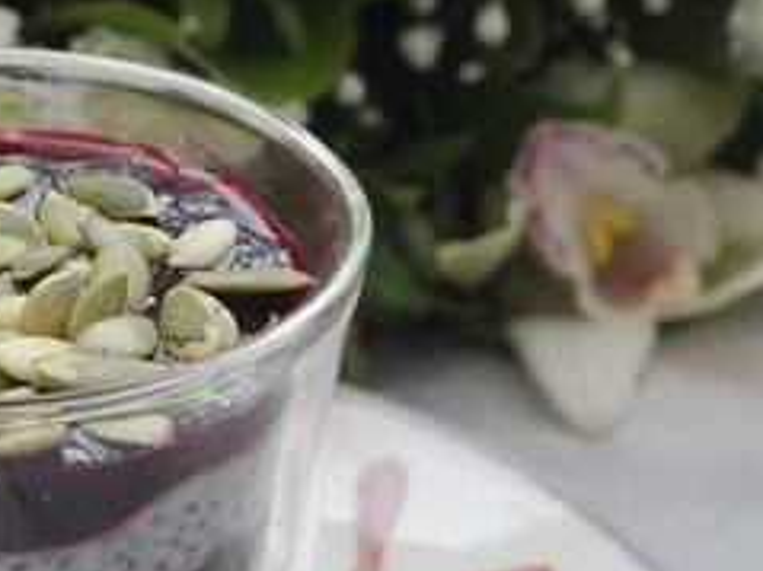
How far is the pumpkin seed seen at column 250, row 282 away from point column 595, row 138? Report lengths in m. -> 0.191
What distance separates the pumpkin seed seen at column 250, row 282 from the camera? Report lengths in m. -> 0.420
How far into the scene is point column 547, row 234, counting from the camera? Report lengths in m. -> 0.595
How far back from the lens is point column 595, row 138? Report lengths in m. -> 0.601
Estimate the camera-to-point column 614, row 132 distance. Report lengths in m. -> 0.603
